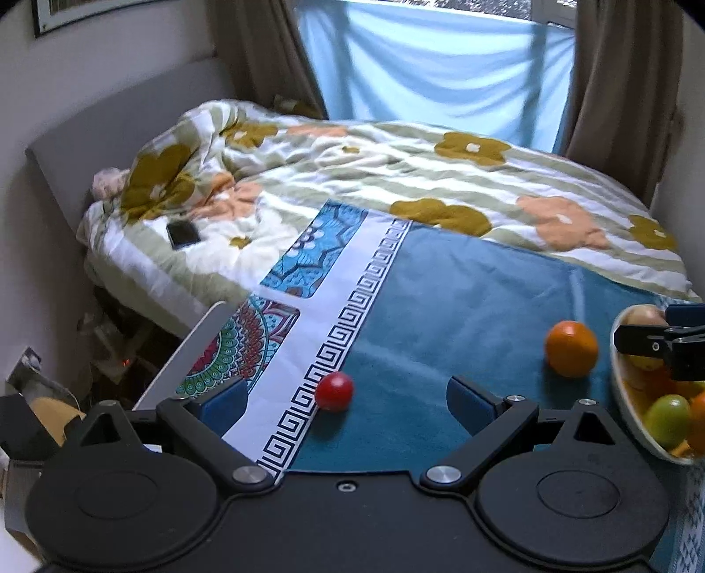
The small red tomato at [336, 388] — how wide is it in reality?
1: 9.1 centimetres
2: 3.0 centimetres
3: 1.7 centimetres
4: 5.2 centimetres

2

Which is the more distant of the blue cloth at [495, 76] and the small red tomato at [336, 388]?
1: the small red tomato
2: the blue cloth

2

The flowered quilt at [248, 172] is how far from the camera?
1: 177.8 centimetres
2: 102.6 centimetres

2

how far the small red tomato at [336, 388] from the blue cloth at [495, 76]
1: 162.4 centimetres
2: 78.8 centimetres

1

